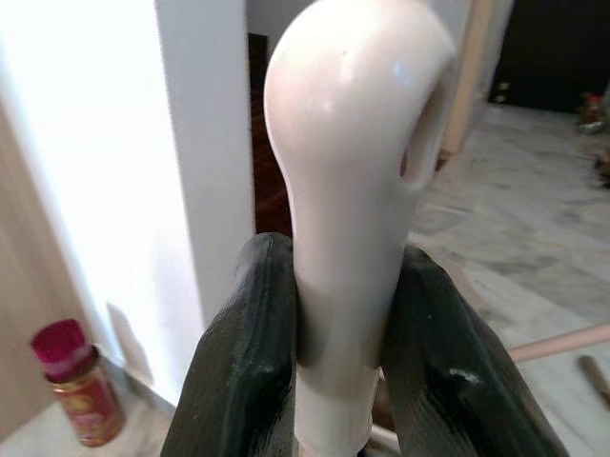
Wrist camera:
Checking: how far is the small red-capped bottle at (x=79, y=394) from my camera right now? Approx. 774 millimeters
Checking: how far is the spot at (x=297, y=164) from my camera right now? Approx. 60 millimeters
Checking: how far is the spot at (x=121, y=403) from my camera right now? Approx. 926 millimeters
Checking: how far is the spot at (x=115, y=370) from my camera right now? Approx. 936 millimeters
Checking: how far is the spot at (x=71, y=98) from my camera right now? Approx. 525 millimeters
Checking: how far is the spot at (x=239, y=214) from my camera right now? Approx. 618 millimeters
